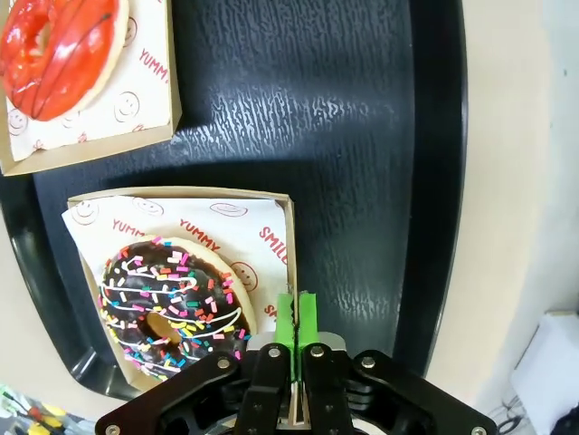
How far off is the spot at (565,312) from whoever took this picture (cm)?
about 124.2cm
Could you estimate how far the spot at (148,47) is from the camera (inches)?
about 5.6in
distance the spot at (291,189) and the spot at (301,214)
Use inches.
about 0.6in
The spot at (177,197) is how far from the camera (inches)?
about 6.0in
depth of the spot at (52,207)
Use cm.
about 18.8cm
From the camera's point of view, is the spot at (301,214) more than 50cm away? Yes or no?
no
